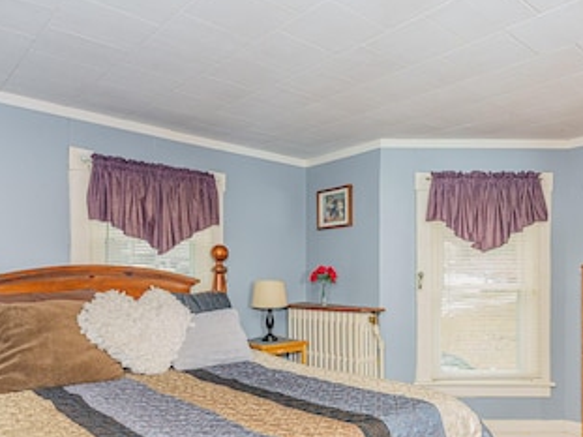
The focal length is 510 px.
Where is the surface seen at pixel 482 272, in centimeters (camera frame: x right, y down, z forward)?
(145, 41, 368)

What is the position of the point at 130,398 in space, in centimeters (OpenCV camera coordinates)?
(-63, 73, 213)

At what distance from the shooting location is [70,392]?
88.2 inches

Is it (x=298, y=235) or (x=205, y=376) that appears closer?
(x=205, y=376)

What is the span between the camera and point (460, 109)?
313 cm

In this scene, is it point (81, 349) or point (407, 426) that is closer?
point (407, 426)

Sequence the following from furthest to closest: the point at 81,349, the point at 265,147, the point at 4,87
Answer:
the point at 265,147
the point at 4,87
the point at 81,349

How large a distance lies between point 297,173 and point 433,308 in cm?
169

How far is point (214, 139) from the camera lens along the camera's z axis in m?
4.07

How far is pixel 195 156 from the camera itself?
400 centimetres

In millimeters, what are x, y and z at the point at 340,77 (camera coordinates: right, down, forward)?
(279, -719, 2790)

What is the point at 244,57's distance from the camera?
8.60 ft

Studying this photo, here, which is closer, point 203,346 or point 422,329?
point 203,346

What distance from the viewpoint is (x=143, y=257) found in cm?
370

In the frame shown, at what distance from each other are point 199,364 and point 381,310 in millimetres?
1412

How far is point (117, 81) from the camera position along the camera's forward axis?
3.02 meters

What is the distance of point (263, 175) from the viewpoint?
4361mm

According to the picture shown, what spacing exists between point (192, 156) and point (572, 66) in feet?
8.53

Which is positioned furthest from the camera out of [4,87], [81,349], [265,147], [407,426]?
[265,147]

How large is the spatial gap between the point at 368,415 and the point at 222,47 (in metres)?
1.76

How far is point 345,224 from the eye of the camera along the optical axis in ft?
13.5

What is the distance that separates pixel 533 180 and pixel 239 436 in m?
2.94

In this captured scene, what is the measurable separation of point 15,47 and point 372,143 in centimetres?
225
